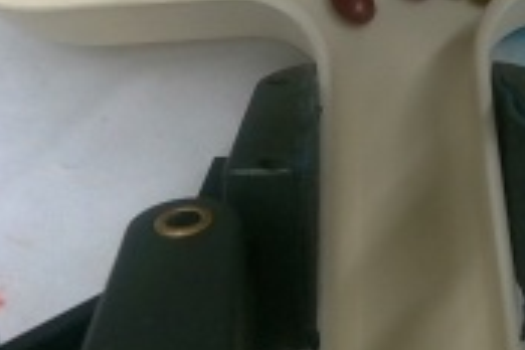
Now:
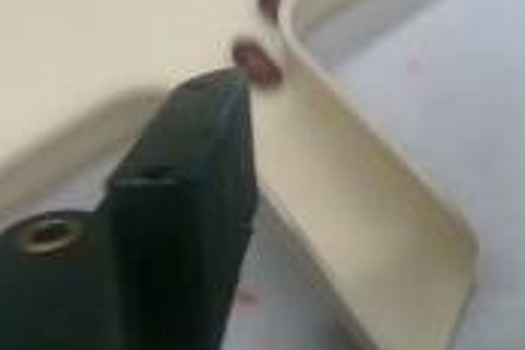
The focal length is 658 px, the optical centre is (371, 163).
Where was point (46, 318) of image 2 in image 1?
on the gripper
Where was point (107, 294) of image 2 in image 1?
on the gripper
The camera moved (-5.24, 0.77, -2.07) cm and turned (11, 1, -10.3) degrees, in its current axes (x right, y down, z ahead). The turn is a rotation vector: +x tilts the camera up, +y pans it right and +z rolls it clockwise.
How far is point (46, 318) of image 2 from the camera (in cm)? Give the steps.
Same point in image 1: it moves with the camera, so can't triangulate
Estimated depth ≈ 6.3 cm
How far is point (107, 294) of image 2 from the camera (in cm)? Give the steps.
Same point in image 1: it moves with the camera, so can't triangulate
Estimated depth ≈ 6.5 cm
